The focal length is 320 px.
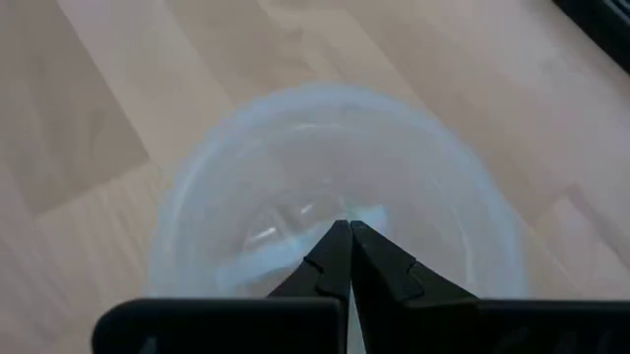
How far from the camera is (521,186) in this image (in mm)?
179

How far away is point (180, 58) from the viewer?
166mm

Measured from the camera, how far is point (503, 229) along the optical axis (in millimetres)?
167

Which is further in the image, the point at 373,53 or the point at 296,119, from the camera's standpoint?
the point at 373,53

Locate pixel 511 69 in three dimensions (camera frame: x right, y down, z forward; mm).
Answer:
(131, -74, 211)

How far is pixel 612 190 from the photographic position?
19.0cm

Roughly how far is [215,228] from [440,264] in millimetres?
109

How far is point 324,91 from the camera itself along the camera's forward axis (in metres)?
0.170

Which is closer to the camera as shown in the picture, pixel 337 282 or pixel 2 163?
pixel 337 282

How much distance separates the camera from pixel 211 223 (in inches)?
5.55

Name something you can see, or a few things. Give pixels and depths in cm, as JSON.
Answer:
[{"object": "pale scrap", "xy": [371, 212], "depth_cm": 15.8}]

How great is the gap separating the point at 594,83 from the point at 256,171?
0.244 metres

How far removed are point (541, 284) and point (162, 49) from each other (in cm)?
23.0

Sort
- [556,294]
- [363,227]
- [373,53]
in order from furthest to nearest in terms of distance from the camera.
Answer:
[373,53] > [556,294] > [363,227]

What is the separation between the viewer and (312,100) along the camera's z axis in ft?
0.546

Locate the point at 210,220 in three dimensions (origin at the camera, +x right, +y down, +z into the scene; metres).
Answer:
(-0.047, 0.019, 0.141)

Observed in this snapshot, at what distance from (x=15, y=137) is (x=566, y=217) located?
27.7 centimetres

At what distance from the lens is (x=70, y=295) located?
0.120 m
